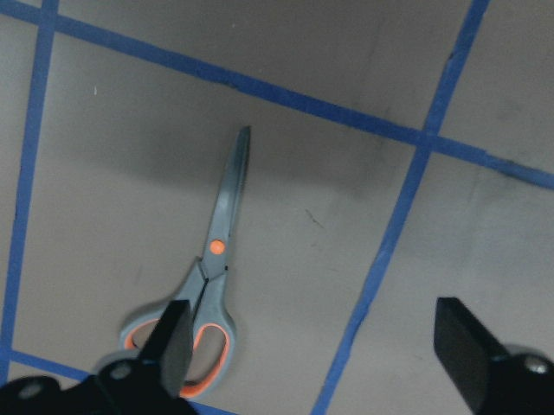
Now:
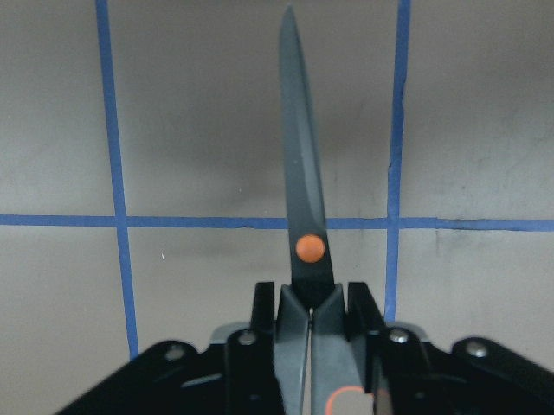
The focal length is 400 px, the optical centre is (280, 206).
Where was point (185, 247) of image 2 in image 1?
[131, 88]
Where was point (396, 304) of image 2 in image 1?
[393, 251]
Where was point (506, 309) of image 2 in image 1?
[527, 296]
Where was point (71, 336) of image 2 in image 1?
out of view
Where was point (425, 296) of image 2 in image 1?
[433, 252]
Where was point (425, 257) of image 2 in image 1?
[452, 199]
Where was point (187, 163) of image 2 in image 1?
out of view
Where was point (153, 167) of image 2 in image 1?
out of view
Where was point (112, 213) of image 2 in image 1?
[38, 4]
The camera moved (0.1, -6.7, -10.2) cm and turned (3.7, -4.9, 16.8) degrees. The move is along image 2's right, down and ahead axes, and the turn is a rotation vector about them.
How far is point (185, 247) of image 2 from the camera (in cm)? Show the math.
In image 1: (131, 88)
Lens distortion: small
Without the rotation = (131, 88) rotated by (-3.7, 4.9, -16.8) degrees = (147, 159)
Disparity in y = 159 - 247 = -88 px
Pixels from centre = 159 - 206 = -47 px
Depth = (focal length × move down - pixels from centre × move ahead) / disparity = (400 × (-6.7) - (-47) × (-10.2)) / (-88) = (-2680 - 479.4) / (-88) = -3159.4 / (-88) = 35.9 cm
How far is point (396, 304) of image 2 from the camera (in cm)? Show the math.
In image 1: (393, 251)
Lens distortion: small
Without the rotation = (393, 251) rotated by (-3.7, 4.9, -16.8) degrees = (444, 238)
Disparity in y = 238 - 304 = -66 px
Pixels from centre = 238 - 206 = 32 px
Depth = (focal length × move down - pixels from centre × move ahead) / disparity = (400 × (-6.7) - 32 × (-10.2)) / (-66) = (-2680 - (-326.4)) / (-66) = -2353.6 / (-66) = 35.7 cm
